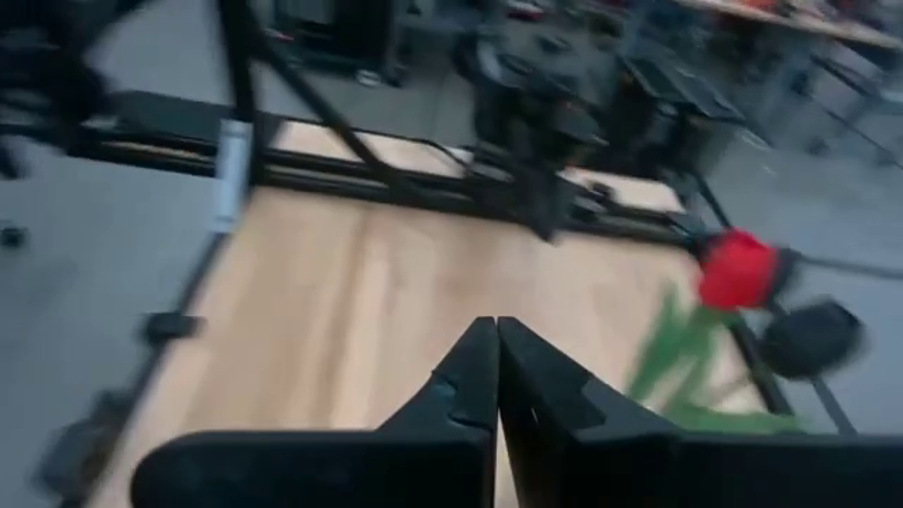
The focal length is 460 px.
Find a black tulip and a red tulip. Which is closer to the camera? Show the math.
Black tulip: at (813, 333), depth ≈ 21.9 cm
Red tulip: at (738, 281), depth ≈ 24.6 cm
Compare the depths: 21.9 < 24.6
Closer to the camera: black tulip
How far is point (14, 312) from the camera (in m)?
1.353
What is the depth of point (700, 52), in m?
3.875
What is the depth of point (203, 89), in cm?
236.1
